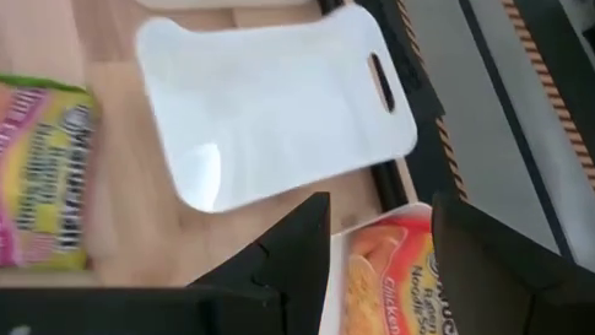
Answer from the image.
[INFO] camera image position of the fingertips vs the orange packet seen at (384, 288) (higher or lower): higher
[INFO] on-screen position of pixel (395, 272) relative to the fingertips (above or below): below
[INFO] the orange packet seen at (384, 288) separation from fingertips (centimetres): 23.1
